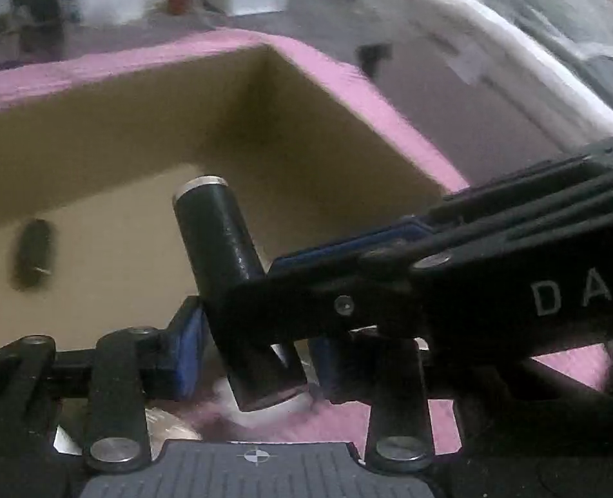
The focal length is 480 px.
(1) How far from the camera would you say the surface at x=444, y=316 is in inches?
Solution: 3.4
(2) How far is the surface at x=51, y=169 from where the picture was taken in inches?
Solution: 13.7
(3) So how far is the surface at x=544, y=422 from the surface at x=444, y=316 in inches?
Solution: 1.1
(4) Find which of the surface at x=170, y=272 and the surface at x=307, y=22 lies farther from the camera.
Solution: surface at x=307, y=22
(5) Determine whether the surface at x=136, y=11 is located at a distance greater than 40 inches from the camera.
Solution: Yep.
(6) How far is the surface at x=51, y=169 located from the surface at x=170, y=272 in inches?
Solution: 5.1
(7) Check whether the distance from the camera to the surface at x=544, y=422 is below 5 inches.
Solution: Yep.
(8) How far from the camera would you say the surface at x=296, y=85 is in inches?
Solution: 13.8
